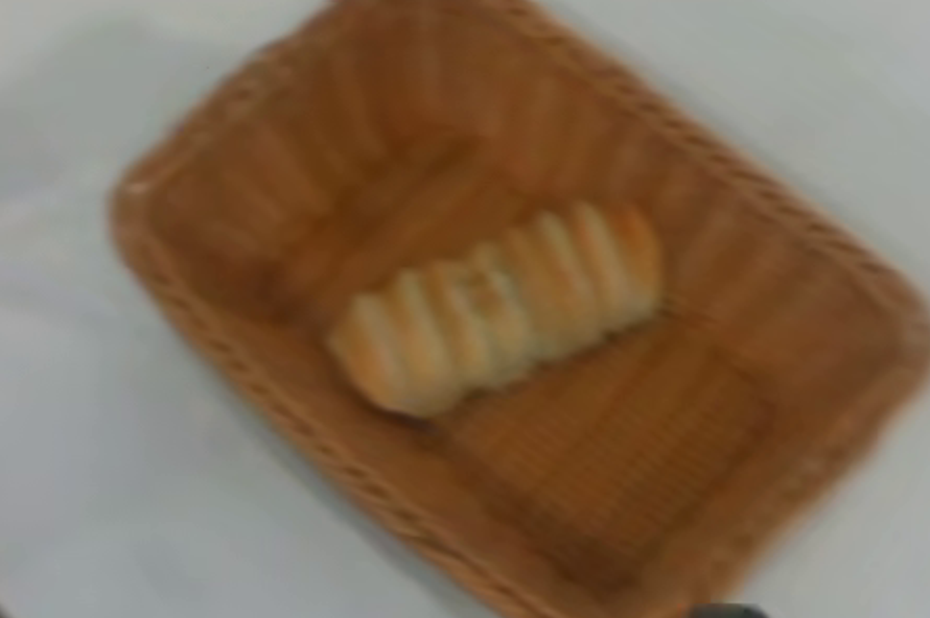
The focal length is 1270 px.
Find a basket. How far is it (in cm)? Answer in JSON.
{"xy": [226, 330], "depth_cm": 49.9}
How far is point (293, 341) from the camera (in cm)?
56.9
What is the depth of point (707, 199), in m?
0.530
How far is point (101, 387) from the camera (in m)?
0.585
